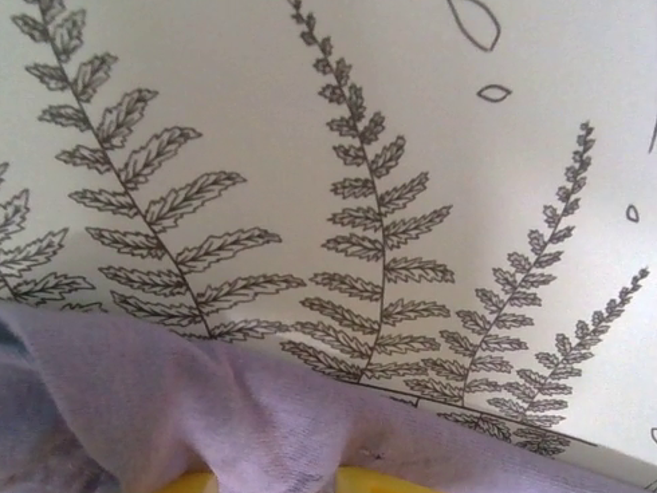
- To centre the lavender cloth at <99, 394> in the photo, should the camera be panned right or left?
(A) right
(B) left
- (B) left
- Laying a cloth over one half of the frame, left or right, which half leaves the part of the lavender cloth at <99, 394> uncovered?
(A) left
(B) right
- (B) right
